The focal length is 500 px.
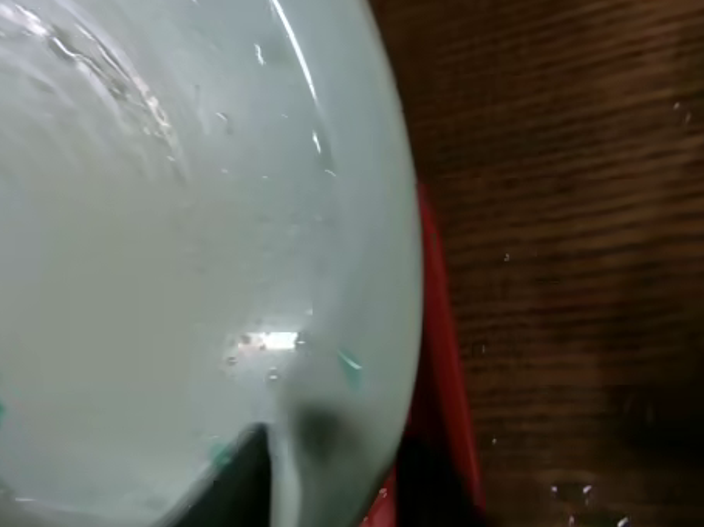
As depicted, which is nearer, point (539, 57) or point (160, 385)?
point (539, 57)

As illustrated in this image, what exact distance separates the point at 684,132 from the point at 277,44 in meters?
0.070

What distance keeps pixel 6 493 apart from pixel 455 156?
147mm

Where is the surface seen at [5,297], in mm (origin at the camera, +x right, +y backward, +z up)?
(-80, -112, -8)

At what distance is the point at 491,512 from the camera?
0.104 meters

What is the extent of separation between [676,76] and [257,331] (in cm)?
8.6

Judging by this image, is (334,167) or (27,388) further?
(27,388)

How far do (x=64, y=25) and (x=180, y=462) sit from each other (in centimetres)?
9.5

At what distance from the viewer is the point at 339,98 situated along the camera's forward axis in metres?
0.089

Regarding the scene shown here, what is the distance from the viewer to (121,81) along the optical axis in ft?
0.301

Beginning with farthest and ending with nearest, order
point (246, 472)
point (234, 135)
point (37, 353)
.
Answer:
point (37, 353) > point (234, 135) > point (246, 472)

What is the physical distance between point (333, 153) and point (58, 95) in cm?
5.6

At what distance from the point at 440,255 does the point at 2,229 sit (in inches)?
3.71

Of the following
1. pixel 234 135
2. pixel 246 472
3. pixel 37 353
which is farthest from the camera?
pixel 37 353

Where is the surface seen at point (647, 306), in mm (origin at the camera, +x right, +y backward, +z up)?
(52, -90, -8)

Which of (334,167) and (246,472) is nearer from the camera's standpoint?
(246,472)

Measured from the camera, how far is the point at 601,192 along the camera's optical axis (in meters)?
0.089

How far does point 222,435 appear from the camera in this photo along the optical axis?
109mm

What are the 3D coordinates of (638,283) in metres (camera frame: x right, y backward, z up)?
(0.050, -0.089, -0.004)

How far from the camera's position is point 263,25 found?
0.282 feet

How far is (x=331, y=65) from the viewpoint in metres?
0.088

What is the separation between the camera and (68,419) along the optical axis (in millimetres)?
119

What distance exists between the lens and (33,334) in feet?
0.372
